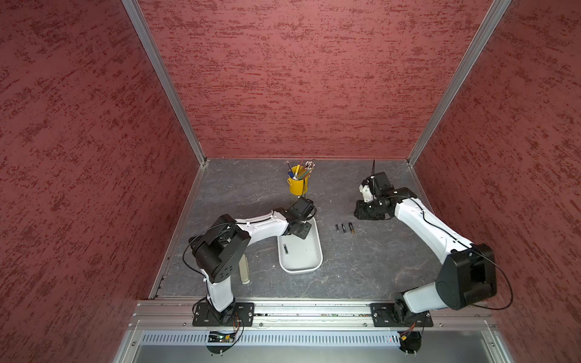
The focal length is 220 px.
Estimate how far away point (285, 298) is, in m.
0.80
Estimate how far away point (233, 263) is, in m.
0.49
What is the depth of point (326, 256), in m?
0.89
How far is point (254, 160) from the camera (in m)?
1.24
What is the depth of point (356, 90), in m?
0.95
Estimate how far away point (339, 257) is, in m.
0.89
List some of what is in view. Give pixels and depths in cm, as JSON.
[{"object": "coloured pencils bundle", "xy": [301, 171], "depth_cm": 100.6}]
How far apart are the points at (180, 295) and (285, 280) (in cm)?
38.3
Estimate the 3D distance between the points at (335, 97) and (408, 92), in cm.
32.1
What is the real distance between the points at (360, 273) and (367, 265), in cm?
4.5
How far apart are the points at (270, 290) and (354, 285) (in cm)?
31.2
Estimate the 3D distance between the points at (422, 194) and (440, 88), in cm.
51.6
